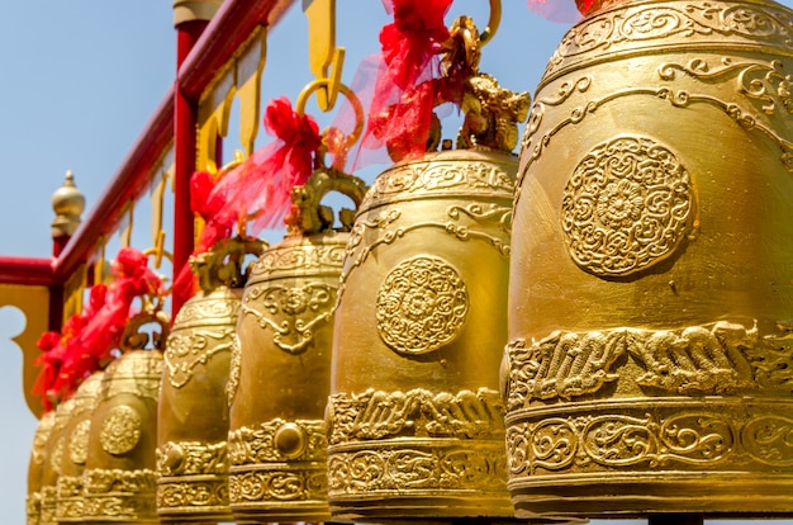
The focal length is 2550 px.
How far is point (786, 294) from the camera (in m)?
2.713
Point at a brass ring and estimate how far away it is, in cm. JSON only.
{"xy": [346, 94], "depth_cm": 365.0}
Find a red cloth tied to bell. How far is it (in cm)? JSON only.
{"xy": [255, 183], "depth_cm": 386.6}
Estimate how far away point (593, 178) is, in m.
2.769
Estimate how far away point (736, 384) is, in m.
2.695
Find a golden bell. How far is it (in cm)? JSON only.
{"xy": [422, 344], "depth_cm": 315.7}
